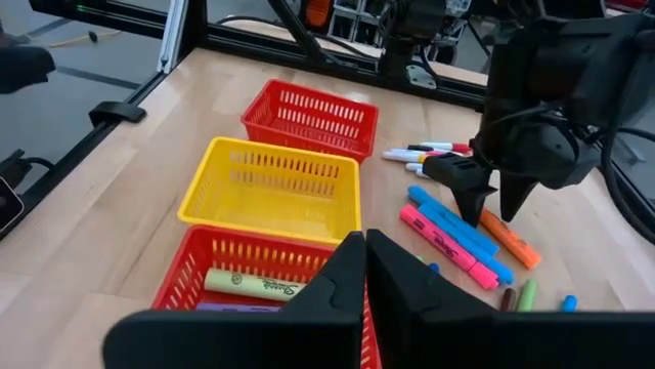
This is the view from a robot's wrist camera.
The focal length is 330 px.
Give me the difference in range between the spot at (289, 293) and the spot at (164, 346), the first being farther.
9.4 inches
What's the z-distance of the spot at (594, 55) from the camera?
9.3 inches
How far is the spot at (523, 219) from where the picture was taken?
16.7 inches
